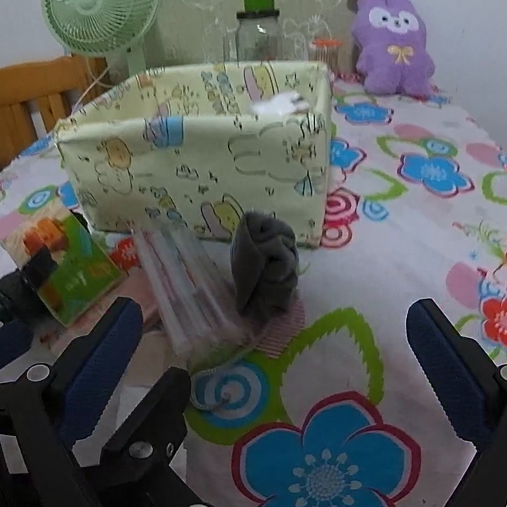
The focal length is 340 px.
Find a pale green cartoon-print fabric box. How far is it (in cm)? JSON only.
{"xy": [199, 160], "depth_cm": 20.7}
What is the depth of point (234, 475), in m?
0.117
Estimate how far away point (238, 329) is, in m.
0.168
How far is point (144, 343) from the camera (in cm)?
17.5
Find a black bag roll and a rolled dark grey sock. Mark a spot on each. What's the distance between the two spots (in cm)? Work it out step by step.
Black bag roll: at (7, 298), depth ≈ 16.6 cm
Rolled dark grey sock: at (266, 264), depth ≈ 16.9 cm
Offset across the image ≈ 17.5 cm
Depth offset = 16.9 − 16.6 = 0.3 cm
Straight-line distance = √(offset across the image² + depth offset²) = √(17.5² + 0.3²) = 17.5 cm
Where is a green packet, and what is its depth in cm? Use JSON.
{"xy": [74, 264], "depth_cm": 18.4}
